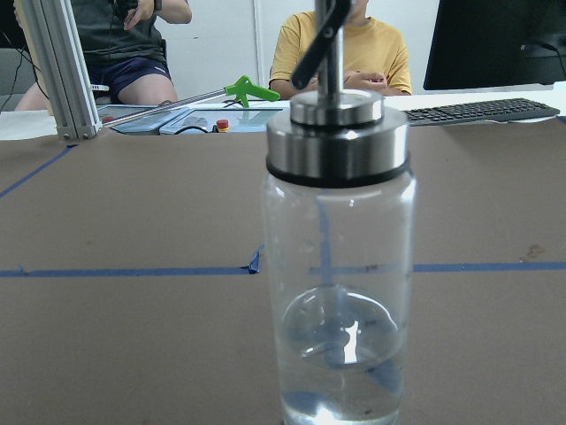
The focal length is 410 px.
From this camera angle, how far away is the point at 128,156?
0.619m

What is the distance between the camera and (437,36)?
0.719m

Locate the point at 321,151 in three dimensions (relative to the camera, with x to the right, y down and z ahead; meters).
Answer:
(0.013, -0.020, 0.141)

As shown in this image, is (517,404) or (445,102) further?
(445,102)

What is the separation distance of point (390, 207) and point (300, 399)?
0.102m

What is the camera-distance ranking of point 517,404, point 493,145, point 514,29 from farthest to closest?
point 514,29, point 493,145, point 517,404

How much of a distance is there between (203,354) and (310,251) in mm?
148

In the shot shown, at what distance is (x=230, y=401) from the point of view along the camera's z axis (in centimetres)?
23.6

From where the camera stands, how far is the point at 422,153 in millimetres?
577

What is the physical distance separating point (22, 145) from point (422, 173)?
25.39 inches

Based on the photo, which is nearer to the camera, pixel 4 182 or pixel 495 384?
pixel 495 384

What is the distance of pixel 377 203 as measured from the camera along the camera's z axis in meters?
0.156

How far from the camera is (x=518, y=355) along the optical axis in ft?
0.840

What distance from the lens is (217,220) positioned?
43.1 cm

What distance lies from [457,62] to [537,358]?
0.634 m

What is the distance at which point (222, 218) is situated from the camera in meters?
0.435

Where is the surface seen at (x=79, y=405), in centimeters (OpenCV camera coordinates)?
(-12.0, 11.3, 23.8)

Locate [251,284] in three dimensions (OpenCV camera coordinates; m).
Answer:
(-0.026, 0.060, 0.332)

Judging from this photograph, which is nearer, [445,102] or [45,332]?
[45,332]

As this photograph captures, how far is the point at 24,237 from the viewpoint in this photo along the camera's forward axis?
0.415 m

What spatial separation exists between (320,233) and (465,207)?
1.080 feet

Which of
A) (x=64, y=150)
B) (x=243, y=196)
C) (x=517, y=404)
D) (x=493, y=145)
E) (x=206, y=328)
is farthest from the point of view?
(x=64, y=150)

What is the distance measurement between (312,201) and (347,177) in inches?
0.60
